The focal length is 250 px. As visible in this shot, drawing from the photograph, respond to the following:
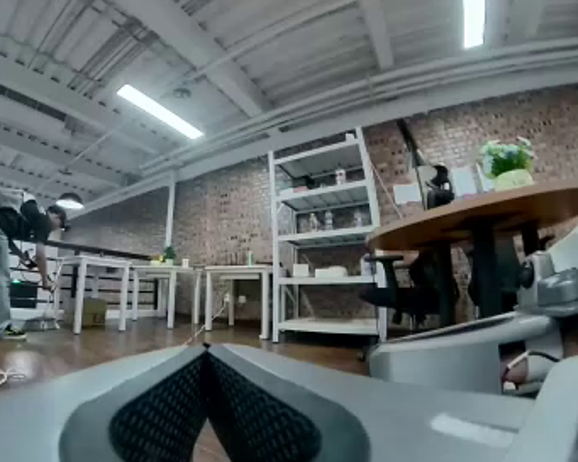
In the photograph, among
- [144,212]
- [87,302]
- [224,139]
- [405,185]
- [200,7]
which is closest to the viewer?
[200,7]

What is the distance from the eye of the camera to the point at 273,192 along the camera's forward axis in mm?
2711

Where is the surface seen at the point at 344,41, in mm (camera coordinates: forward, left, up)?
(2469, -723, 2004)

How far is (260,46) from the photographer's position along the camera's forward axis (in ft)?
7.897

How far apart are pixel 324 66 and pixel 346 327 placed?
282.8 cm

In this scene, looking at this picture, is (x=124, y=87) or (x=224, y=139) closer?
(x=124, y=87)

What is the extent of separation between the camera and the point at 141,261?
3547 mm

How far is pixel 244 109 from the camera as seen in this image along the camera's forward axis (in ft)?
9.724

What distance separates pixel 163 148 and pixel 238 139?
54.34 inches

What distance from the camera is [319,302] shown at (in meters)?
2.980

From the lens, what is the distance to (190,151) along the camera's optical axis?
368.7 centimetres

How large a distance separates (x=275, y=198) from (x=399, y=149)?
154.8 cm

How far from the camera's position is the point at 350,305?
2.869m

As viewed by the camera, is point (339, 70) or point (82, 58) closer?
point (82, 58)

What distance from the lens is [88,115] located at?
2.498 m

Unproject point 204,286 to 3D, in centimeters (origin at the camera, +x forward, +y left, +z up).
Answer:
(352.5, 119.2, -83.1)

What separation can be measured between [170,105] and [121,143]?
4.968 ft

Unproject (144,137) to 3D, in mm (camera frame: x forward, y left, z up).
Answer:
(3400, 2181, 1494)

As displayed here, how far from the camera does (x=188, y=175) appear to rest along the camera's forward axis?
13.399 ft

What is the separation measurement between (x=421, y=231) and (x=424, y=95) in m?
2.814

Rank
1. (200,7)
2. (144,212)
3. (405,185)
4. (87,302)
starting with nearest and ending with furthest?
(200,7)
(87,302)
(405,185)
(144,212)

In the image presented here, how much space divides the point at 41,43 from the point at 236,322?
13.797 feet
